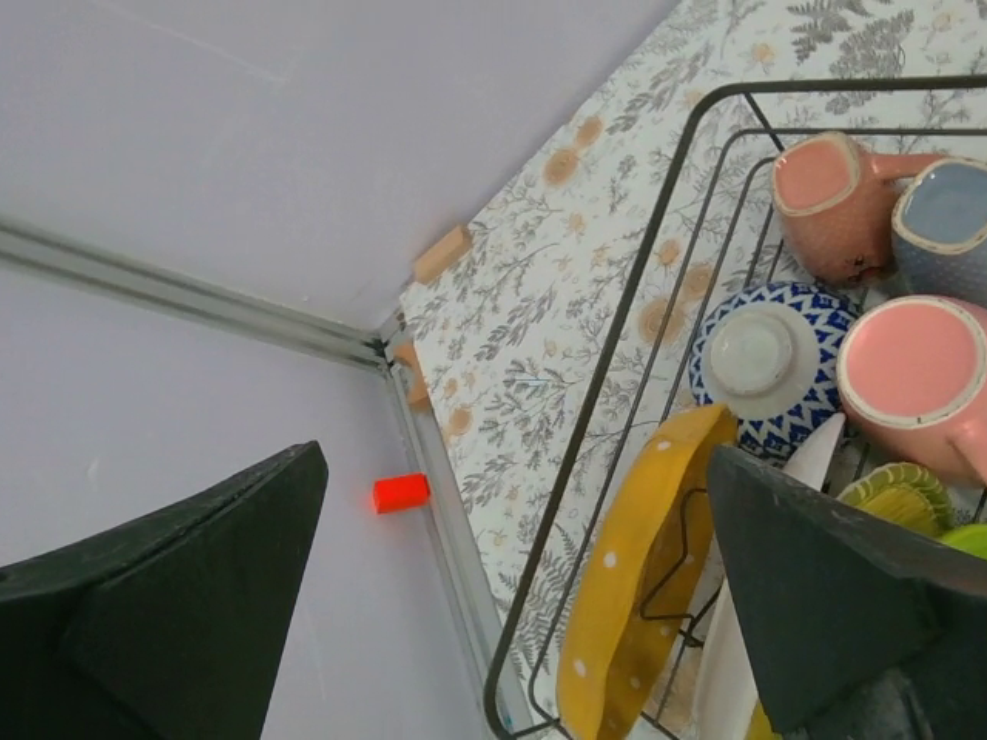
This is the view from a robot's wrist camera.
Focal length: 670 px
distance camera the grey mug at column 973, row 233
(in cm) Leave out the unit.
28.2
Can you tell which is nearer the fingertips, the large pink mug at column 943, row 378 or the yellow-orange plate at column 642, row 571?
yellow-orange plate
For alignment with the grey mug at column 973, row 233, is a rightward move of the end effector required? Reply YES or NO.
YES.
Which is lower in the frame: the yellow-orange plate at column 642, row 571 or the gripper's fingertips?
The yellow-orange plate at column 642, row 571.
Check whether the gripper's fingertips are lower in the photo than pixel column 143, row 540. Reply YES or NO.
NO.
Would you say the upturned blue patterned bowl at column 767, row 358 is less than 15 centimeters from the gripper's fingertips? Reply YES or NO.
NO.
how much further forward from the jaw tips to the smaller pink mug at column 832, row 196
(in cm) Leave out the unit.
19.7
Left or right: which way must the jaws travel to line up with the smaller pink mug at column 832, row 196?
right
